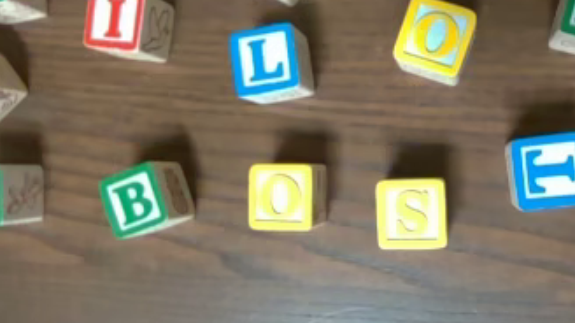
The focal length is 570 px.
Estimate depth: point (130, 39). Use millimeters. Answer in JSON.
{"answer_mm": 284}
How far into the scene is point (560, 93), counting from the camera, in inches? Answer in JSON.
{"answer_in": 10.0}
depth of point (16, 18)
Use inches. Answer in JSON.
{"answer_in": 13.0}
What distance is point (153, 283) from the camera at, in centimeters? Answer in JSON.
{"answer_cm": 31.2}
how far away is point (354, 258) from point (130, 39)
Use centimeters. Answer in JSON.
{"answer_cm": 15.2}
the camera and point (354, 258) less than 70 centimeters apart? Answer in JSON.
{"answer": true}
